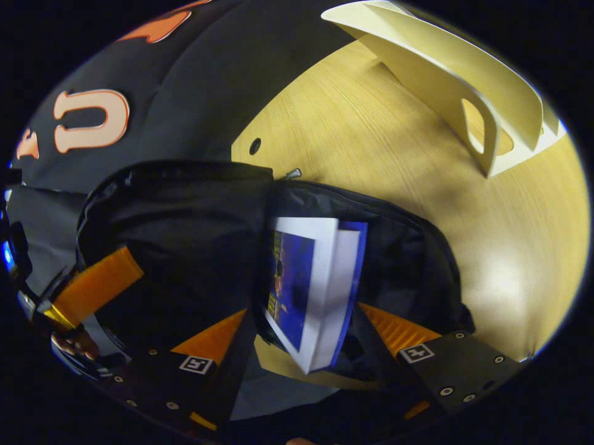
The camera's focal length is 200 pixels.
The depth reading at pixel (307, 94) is 36.9 centimeters.
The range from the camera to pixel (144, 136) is 39.1 centimeters.
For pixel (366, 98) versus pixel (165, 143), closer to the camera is pixel (366, 98).
